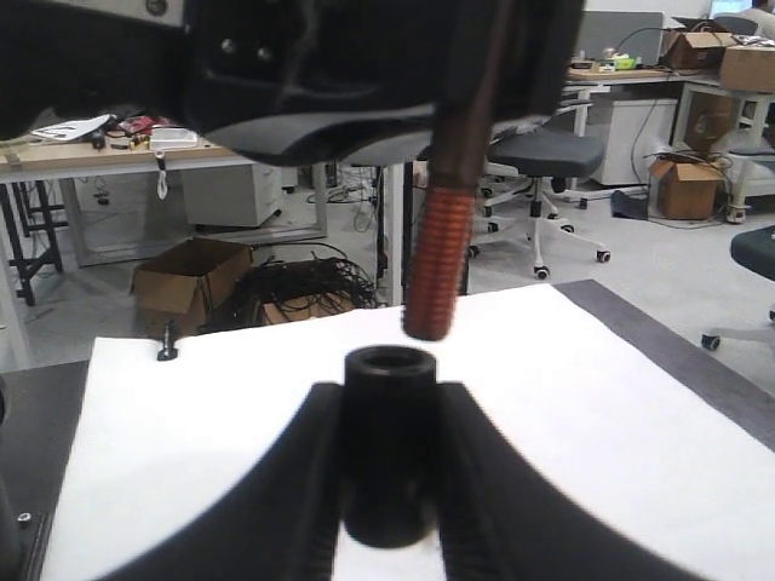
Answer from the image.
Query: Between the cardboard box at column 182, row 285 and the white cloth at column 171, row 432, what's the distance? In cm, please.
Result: 147.5 cm.
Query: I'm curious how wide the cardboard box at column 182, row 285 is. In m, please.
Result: 0.428 m.
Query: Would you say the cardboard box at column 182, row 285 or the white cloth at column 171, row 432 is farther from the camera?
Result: The cardboard box.
